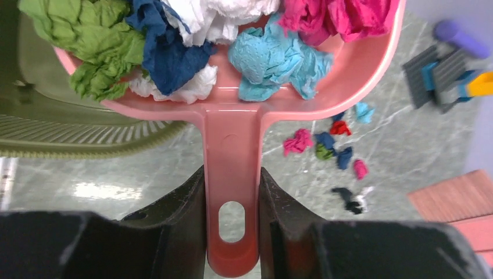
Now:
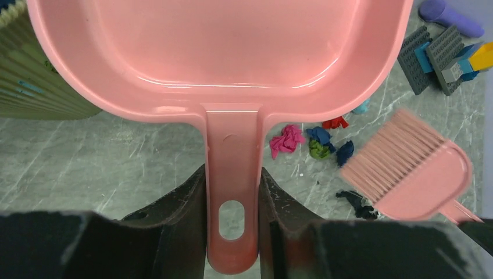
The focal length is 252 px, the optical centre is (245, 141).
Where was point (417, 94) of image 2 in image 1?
[416, 108]
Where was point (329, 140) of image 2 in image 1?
[333, 144]
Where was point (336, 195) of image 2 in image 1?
[332, 190]
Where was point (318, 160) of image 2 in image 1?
[321, 160]
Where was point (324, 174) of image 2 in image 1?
[324, 172]
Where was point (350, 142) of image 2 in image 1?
[351, 147]
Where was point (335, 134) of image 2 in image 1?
[339, 139]
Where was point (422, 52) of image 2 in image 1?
[427, 72]
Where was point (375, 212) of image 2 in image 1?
[362, 207]
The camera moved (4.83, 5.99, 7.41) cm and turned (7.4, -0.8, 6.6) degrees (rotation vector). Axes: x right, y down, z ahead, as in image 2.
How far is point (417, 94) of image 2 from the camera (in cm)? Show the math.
Match in image 1: (416, 108)
Lens distortion: small
Without the rotation = (416, 108) rotated by (-7.4, 0.8, -6.6) degrees = (416, 121)
Parallax in y = 121 - 94 = 27 px
Pixels from centre = 121 - 141 = -20 px
Depth = (focal length * move down - pixels from centre * move ahead) / parallax = (252 * 5.99 - (-20) * 7.41) / 27 = (1509.48 - (-148.2)) / 27 = 1657.68 / 27 = 61.4 cm
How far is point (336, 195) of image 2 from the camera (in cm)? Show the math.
Match in image 1: (332, 190)
Lens distortion: small
Without the rotation = (332, 190) rotated by (-7.4, 0.8, -6.6) degrees = (346, 214)
Parallax in y = 214 - 195 = 19 px
Pixels from centre = 214 - 141 = 73 px
Depth = (focal length * move down - pixels from centre * move ahead) / parallax = (252 * 5.99 - 73 * 7.41) / 19 = (1509.48 - 540.93) / 19 = 968.55 / 19 = 51.0 cm
